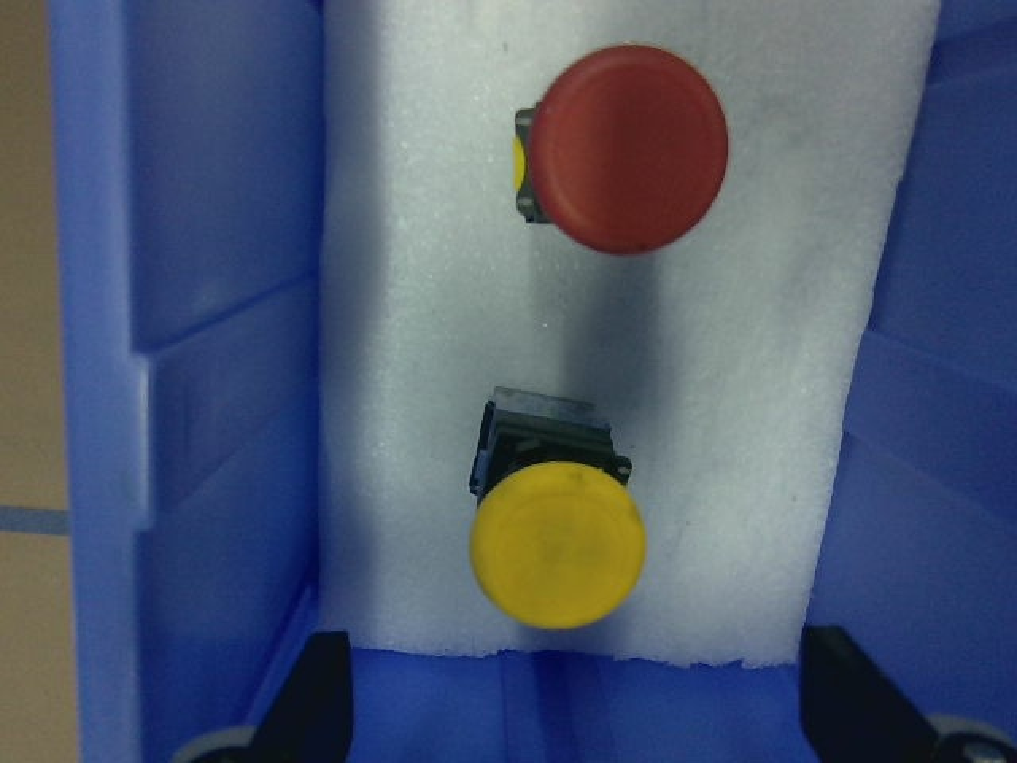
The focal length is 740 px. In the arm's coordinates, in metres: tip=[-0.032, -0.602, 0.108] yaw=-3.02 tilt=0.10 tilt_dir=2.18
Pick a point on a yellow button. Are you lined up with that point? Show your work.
Yellow button: pixel (560, 536)
Where the gripper would land: (569, 643)
Offset right in the picture ≈ -0.002 m
Offset up in the picture ≈ 0.025 m
Picture right, in the arm's axes = (cos(yaw), sin(yaw)) = (cos(-3.02), sin(-3.02)) = (-0.993, -0.121)
Picture up, in the arm's axes = (-sin(yaw), cos(yaw)) = (0.121, -0.993)
Move = offset right × picture right + offset up × picture up = -0.002 × (-0.993, -0.121) + 0.025 × (0.121, -0.993) = (0.005, -0.025) m
New position = tip + move = (-0.032, -0.602) + (0.005, -0.025) = (-0.027, -0.627) m
Distance to move = √(0.005² + (-0.025)²) = 0.025 m
Lined up (within 0.02 m)? 0.025 ≥ 0.02, so no
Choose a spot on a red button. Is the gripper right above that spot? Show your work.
Red button: pixel (626, 151)
Where the gripper would land: (569, 643)
Offset right in the picture ≈ 0.012 m
Offset up in the picture ≈ 0.103 m
Picture right, in the arm's axes = (cos(yaw), sin(yaw)) = (cos(-3.02), sin(-3.02)) = (-0.993, -0.121)
Picture up, in the arm's axes = (-sin(yaw), cos(yaw)) = (0.121, -0.993)
Move = offset right × picture right + offset up × picture up = 0.012 × (-0.993, -0.121) + 0.103 × (0.121, -0.993) = (0.001, -0.104) m
New position = tip + move = (-0.032, -0.602) + (0.001, -0.104) = (-0.031, -0.706) m
Distance to move = √(0.001² + (-0.104)²) = 0.104 m
Lined up (within 0.02 m)? 0.104 ≥ 0.02, so no
